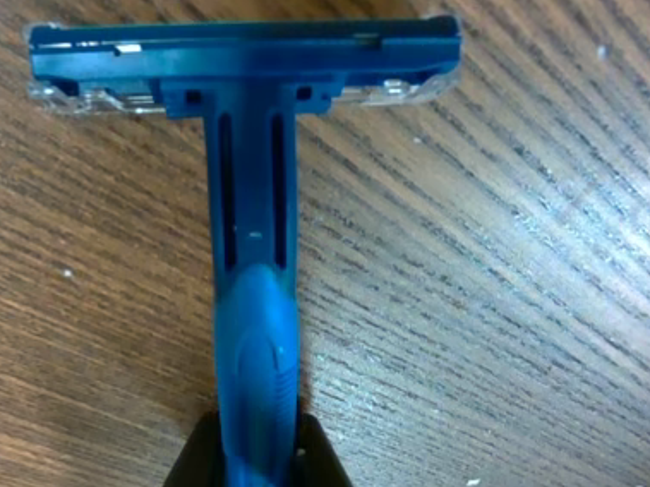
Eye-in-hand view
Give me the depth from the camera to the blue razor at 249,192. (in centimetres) 6.3 cm
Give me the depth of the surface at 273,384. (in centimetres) 7.2 cm
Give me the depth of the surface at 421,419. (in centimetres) 10.5 cm
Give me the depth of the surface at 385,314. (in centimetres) 9.0 cm
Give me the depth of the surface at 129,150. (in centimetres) 6.7 cm
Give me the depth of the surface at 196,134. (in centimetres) 6.8 cm
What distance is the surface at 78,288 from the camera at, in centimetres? 7.7 cm
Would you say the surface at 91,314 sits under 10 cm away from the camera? yep
